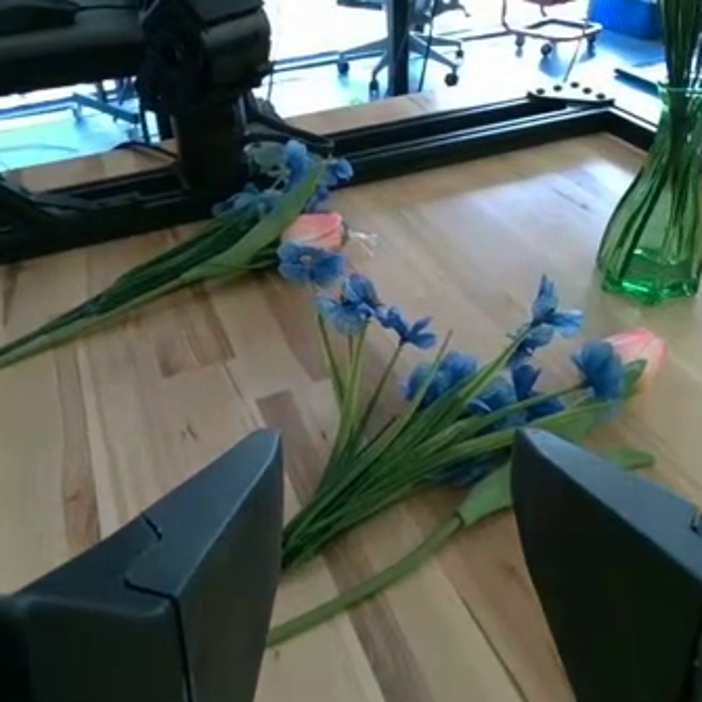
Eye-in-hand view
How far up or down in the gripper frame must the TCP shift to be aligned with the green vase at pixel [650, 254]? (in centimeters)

Down 4.0 centimeters

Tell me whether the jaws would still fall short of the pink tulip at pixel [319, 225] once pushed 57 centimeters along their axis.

No

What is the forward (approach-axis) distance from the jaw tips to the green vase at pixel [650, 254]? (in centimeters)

31.1 centimeters

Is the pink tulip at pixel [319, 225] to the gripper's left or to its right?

Left

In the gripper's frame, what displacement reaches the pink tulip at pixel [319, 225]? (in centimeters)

Left 2.8 centimeters, down 3.2 centimeters, forward 35.7 centimeters

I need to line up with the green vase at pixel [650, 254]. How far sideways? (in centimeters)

Right 17.5 centimeters

